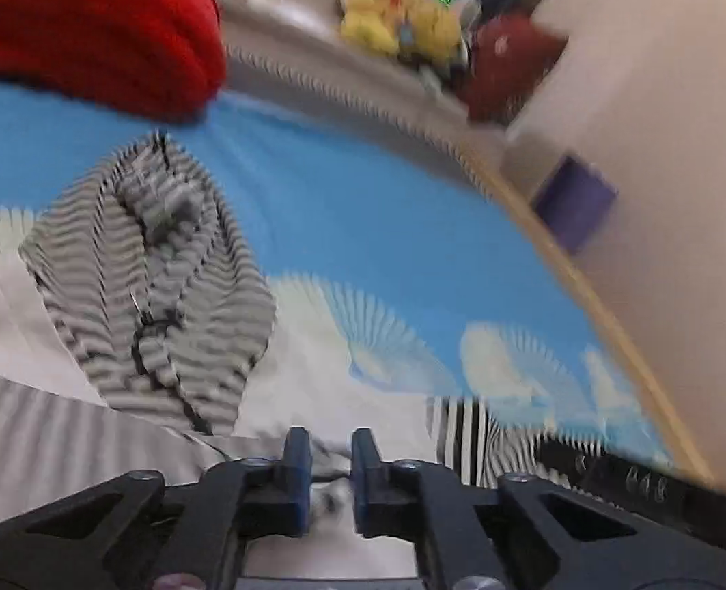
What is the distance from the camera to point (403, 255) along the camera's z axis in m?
0.77

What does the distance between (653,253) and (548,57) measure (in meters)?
0.63

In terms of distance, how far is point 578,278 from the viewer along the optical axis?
1061 millimetres

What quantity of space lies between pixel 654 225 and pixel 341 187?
3.075 feet

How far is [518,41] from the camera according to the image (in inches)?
52.20

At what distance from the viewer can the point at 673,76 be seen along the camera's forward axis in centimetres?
120.3

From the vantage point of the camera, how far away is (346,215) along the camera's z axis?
765 mm

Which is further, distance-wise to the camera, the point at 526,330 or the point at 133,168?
the point at 526,330

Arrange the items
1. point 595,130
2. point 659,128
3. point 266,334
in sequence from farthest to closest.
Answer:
point 595,130, point 659,128, point 266,334

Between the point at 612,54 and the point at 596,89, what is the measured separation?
0.14 m

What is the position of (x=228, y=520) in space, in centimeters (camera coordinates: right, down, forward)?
(-2.2, 3.7, 7.5)

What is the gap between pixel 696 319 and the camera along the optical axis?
1074 millimetres

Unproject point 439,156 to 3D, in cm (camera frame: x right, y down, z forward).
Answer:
(20.8, -37.5, 131.5)

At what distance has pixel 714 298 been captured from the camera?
1043 mm

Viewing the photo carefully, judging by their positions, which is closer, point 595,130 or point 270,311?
point 270,311

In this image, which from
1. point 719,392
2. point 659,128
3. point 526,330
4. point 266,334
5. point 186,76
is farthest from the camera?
point 659,128

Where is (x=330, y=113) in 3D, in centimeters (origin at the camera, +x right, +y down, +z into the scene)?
(-7.0, -41.8, 110.2)

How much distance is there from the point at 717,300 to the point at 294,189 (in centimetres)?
104.7

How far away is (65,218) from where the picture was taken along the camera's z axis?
42.4cm

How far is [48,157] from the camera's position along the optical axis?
493 mm

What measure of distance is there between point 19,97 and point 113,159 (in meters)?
0.22

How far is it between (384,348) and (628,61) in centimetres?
140.0
